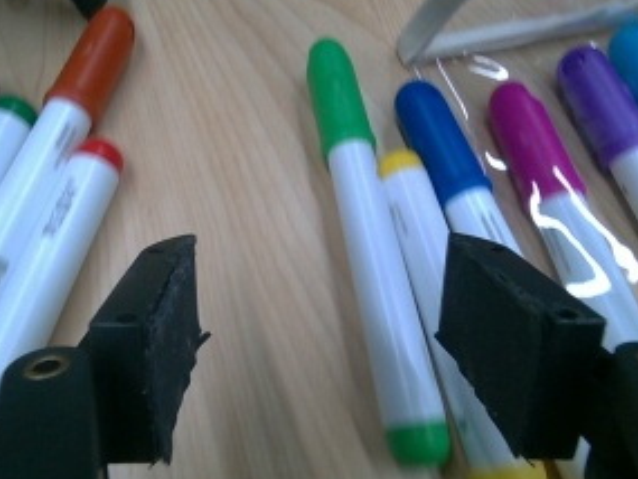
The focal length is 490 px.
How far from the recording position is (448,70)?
0.186 m

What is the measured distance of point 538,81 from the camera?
190mm

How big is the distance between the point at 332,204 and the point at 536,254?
64 millimetres

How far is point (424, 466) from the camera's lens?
11.7 cm

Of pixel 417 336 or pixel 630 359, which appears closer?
pixel 630 359

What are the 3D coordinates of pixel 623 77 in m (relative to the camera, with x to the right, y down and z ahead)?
(0.110, -0.059, 0.186)

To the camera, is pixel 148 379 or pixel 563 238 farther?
pixel 563 238

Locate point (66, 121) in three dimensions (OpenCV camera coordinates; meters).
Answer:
(-0.075, -0.035, 0.138)

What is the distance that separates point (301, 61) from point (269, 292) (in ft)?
0.303

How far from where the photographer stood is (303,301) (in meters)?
0.139

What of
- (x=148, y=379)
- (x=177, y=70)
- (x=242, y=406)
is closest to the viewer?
(x=148, y=379)

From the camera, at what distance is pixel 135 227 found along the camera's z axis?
0.142 metres

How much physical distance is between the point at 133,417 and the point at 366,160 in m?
0.102

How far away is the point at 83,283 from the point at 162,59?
0.089 metres

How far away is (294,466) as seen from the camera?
119 millimetres

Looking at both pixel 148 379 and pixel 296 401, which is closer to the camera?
pixel 148 379

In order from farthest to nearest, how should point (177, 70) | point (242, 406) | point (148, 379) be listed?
1. point (177, 70)
2. point (242, 406)
3. point (148, 379)

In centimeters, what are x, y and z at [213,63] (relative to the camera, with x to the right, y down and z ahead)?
(-3.9, -6.5, 17.6)

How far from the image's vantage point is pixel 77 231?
12.5cm

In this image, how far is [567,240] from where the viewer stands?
0.475ft

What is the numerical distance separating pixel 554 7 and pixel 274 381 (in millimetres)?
196

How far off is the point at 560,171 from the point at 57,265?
14.6cm

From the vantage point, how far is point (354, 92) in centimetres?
15.7
